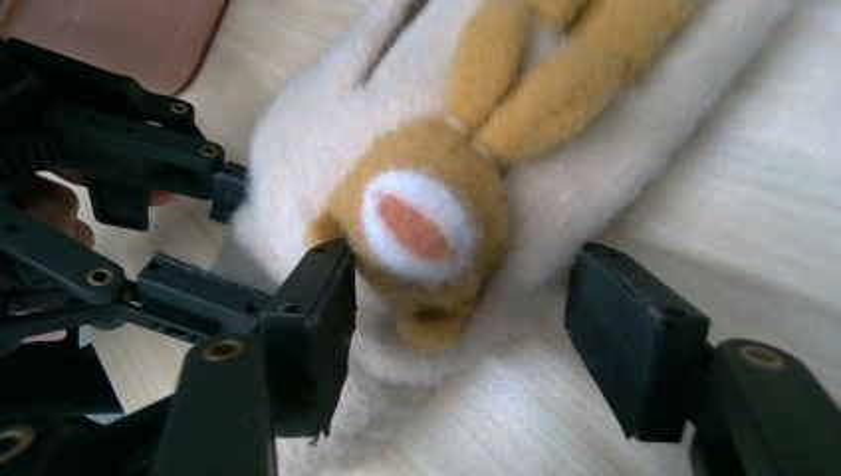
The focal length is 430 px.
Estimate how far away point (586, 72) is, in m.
0.089
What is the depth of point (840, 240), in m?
0.087
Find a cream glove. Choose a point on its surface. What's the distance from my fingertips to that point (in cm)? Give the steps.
Where the fingertips would meet: at (454, 263), depth ~ 11.2 cm
Cream glove: at (463, 143), depth ~ 9.6 cm
Forward = object depth - fingertip depth = 9.6 - 11.2 = -1.6 cm
Right of the fingertips ~ 0.1 cm
Down from the fingertips ~ -2.7 cm
Total distance = sqrt(forward**2 + right**2 + down**2) = sqrt((-1.6)**2 + 0.1**2 + (-2.7)**2) = 3.1 cm
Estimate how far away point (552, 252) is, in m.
0.094
